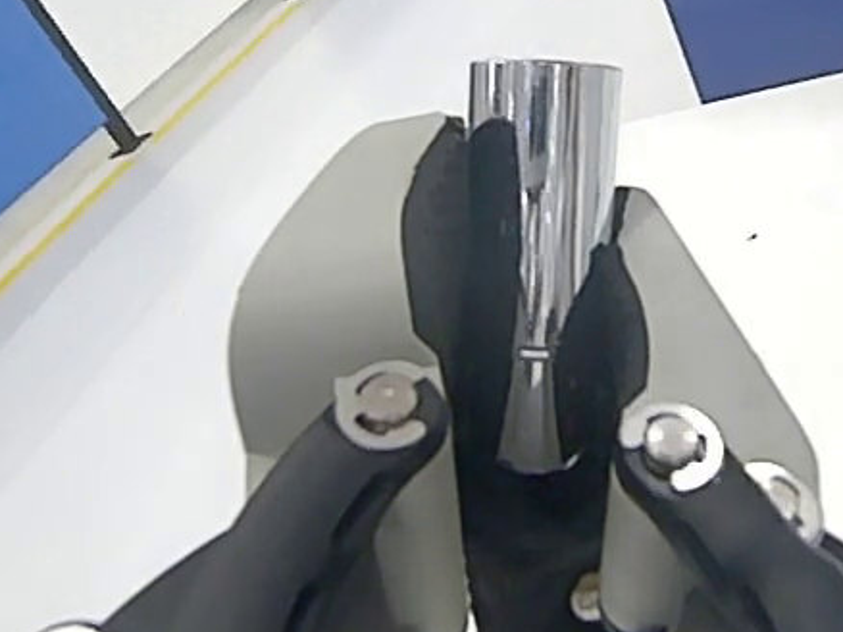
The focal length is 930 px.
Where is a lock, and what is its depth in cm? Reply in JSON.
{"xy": [543, 124], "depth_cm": 11.6}
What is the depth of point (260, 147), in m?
3.009
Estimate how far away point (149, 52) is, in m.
3.843
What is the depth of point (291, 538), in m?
0.078
